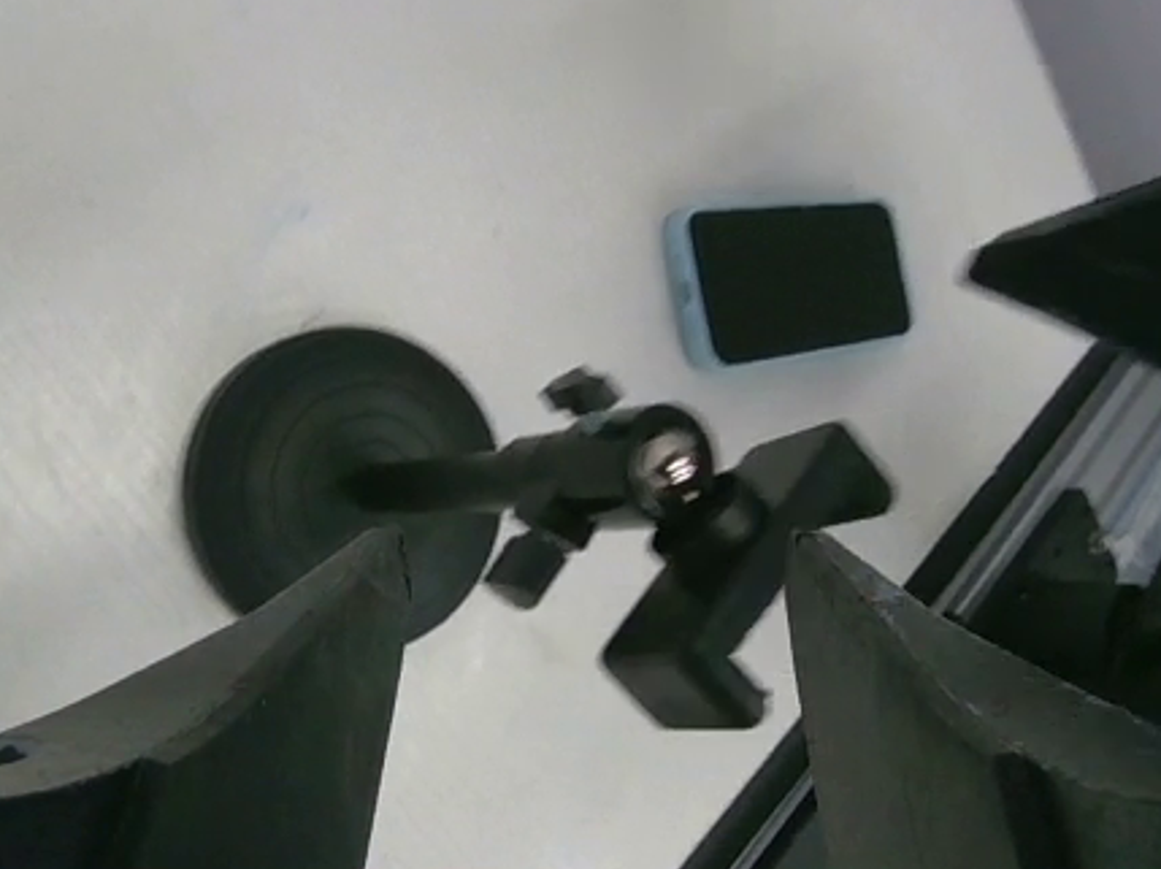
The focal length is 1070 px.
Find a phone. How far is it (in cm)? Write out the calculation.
Location: (797, 277)
Opposite edges: (775, 205), (799, 352)
Span in pixels = √((799 − 775)² + (352 − 205)²) = 149 px
Real span ≈ 6.8 cm
Distance = focal length × real span ÷ span in pixels = 1070 × 6.8 ÷ 149 = 48.8 cm
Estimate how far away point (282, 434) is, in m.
0.34
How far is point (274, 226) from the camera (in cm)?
35.8
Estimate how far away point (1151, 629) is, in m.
0.49
